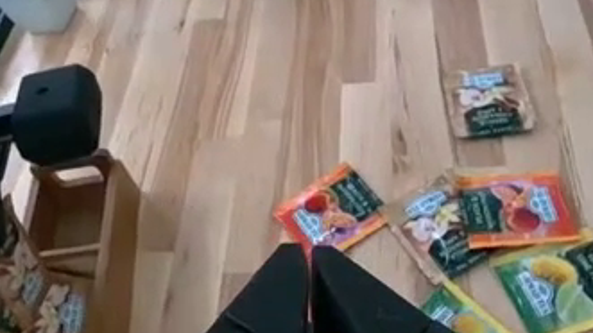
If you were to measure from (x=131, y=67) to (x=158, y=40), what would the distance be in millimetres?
45

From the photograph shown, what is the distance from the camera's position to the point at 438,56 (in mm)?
550

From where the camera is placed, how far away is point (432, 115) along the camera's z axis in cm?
50.9

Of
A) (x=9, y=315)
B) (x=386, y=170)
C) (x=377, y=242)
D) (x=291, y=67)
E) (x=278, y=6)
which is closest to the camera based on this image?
(x=9, y=315)

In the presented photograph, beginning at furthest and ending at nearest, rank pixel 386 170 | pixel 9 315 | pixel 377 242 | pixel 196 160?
pixel 196 160, pixel 386 170, pixel 377 242, pixel 9 315

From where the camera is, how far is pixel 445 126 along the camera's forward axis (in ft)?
1.642

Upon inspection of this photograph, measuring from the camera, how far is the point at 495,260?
41.9 cm

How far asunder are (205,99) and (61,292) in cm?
23.5

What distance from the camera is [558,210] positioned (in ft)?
1.417

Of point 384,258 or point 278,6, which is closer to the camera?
point 384,258

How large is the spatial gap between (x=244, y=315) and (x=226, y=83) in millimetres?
518

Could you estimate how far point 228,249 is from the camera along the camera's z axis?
46.3 cm

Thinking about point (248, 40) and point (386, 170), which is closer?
point (386, 170)

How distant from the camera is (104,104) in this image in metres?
0.588

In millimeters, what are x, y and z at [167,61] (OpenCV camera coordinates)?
(-138, -111, 612)

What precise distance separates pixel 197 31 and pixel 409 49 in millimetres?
230

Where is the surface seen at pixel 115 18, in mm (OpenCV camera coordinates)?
(-214, -174, 674)

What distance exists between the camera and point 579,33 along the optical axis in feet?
1.762

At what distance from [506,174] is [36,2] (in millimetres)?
522

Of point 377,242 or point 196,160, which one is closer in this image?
point 377,242

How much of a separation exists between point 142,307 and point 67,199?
0.422 ft

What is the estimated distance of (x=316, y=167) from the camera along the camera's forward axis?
0.497 metres

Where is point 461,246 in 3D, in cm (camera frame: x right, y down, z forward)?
(11.9, 5.8, 42.8)
